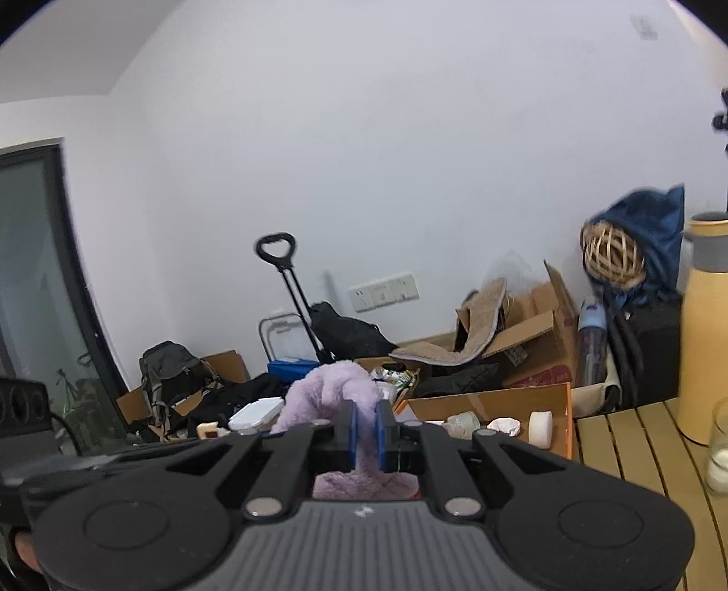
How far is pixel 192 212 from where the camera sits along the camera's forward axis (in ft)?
4.693

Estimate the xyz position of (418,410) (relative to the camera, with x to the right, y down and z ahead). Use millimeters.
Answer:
(107, 165, 663)

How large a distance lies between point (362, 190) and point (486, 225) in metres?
0.431

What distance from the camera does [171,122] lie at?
4.256 feet

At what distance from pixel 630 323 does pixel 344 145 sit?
103.7cm

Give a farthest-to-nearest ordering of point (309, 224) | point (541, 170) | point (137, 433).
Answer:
1. point (137, 433)
2. point (309, 224)
3. point (541, 170)

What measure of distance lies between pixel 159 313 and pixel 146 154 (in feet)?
3.155

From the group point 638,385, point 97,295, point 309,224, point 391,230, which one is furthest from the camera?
point 97,295

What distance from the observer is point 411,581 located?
0.123 ft

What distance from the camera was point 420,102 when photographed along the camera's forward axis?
0.903 m

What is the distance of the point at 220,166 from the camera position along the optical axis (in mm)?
1279

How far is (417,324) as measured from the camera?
119.9 centimetres

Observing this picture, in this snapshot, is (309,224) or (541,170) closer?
(541,170)

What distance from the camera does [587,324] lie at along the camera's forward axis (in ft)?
1.993

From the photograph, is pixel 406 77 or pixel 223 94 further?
pixel 223 94

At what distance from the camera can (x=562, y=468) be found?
0.211ft

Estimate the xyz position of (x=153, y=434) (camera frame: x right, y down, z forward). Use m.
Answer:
(-0.999, 0.498, 1.318)

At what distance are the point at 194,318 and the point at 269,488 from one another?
184.5 centimetres

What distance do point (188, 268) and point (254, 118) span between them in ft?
2.748

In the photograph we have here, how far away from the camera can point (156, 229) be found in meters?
1.582

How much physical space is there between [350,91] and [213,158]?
70.9cm

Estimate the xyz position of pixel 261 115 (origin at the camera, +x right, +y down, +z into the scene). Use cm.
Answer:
(-41.9, -86.0, 112.4)

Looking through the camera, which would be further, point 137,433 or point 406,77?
point 137,433
